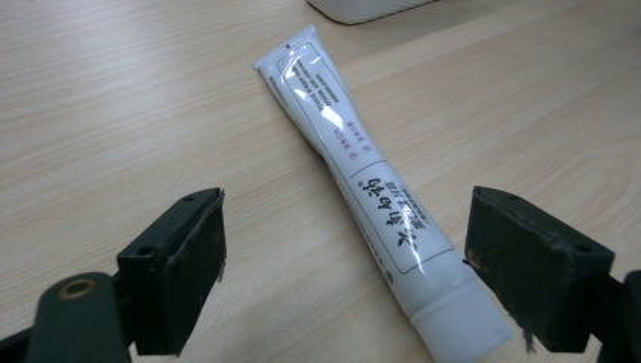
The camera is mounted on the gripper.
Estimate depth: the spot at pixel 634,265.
Around 15.1 cm.
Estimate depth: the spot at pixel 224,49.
Around 22.8 cm.
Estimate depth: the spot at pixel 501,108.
Around 21.3 cm.
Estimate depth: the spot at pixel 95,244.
Around 13.6 cm.
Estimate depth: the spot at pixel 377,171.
Around 13.3 cm.
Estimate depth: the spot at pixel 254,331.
Around 12.1 cm.
